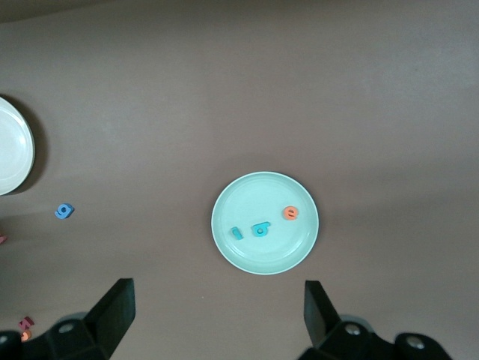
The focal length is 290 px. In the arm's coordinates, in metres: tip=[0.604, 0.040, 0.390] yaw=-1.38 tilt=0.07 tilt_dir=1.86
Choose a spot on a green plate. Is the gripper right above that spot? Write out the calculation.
Green plate: pixel (254, 194)
Where the gripper would land: (247, 187)
Error right in the image ≈ 0.013 m
Error up in the image ≈ -0.014 m
Image right, in the arm's axes = (cos(yaw), sin(yaw)) = (cos(-1.38), sin(-1.38)) = (0.190, -0.982)
Image up, in the arm's axes = (-sin(yaw), cos(yaw)) = (0.982, 0.190)
Move = error right · image right + error up · image up = 0.013 · (0.190, -0.982) + (-0.014) · (0.982, 0.190) = (-0.011, -0.015) m
Target = tip + move = (0.604, 0.040) + (-0.011, -0.015) = (0.593, 0.025) m
Distance to move = √((-0.011)² + (-0.015)²) = 0.019 m
Lined up (within 0.02 m)? 0.019 < 0.02, so yes
